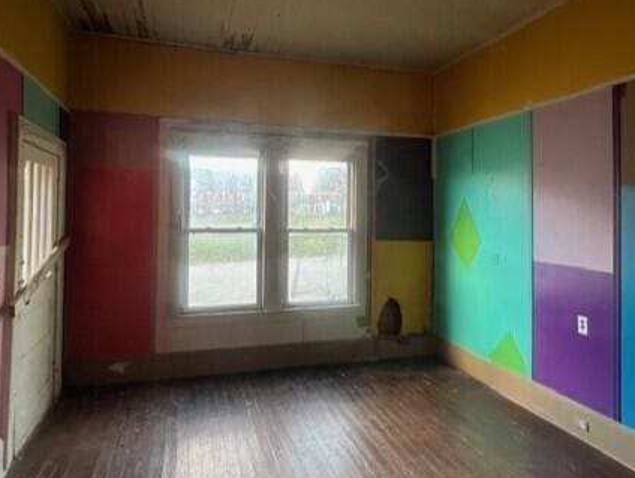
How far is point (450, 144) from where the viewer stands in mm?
4392

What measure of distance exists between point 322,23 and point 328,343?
2.79m

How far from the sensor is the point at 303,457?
2.79 meters

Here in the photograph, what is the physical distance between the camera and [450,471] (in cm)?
266

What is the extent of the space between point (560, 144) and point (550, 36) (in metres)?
0.76

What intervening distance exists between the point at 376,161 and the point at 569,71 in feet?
6.21

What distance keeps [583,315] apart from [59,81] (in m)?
3.91

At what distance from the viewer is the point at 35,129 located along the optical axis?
9.18 feet

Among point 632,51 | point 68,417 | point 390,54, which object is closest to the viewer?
point 632,51

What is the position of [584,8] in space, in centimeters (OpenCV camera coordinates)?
(168, -145, 287)

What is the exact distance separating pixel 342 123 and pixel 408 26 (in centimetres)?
112

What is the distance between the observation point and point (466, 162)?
4.15m

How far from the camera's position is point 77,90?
3712 millimetres

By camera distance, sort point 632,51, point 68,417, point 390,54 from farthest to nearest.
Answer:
point 390,54, point 68,417, point 632,51

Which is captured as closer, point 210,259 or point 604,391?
point 604,391

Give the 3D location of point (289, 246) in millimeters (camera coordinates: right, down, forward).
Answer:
(-258, 60, 4395)

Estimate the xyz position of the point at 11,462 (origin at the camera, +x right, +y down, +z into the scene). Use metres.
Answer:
(-1.67, 1.21, 2.65)

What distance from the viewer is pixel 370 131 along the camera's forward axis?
4.47m

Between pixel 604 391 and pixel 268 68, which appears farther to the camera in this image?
pixel 268 68

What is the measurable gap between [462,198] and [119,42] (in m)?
3.22

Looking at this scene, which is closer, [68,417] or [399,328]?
[68,417]

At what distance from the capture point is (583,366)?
118 inches

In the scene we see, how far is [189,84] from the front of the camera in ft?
13.0
